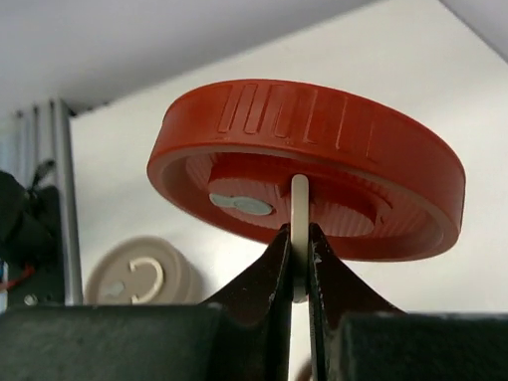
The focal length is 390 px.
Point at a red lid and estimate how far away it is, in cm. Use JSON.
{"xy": [233, 143], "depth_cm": 10.4}
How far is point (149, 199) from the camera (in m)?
0.568
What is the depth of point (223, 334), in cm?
3.3
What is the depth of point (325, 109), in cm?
10.6
